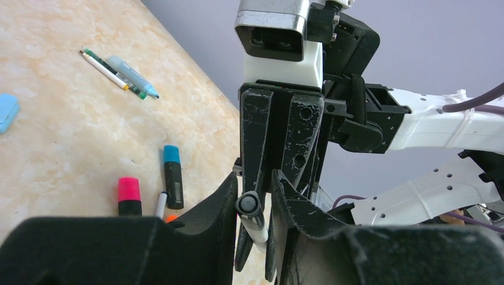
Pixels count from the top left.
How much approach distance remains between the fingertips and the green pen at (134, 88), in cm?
27.9cm.
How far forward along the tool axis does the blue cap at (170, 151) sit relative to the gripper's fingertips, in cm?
17.3cm.
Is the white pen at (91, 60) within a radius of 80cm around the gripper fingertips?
Yes.
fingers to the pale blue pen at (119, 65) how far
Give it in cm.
41.1cm.
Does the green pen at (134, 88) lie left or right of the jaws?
Left.
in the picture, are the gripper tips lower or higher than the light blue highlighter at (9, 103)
Lower.
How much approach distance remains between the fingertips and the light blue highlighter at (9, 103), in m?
0.129m.
